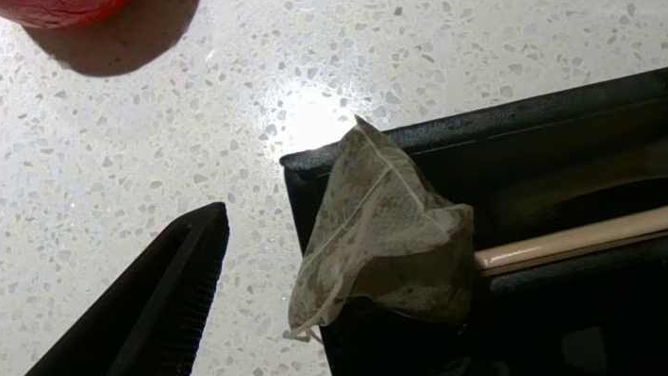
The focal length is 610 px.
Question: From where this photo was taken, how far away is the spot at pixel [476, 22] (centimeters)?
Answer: ~22.8 cm

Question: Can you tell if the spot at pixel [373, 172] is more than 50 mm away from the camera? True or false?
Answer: true

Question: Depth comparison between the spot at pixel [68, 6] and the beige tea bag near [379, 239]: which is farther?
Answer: the spot at pixel [68, 6]

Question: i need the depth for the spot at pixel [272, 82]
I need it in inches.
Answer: ~9.3 in

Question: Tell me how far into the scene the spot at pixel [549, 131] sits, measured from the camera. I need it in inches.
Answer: ~5.3 in

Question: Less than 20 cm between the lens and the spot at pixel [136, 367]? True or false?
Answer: true

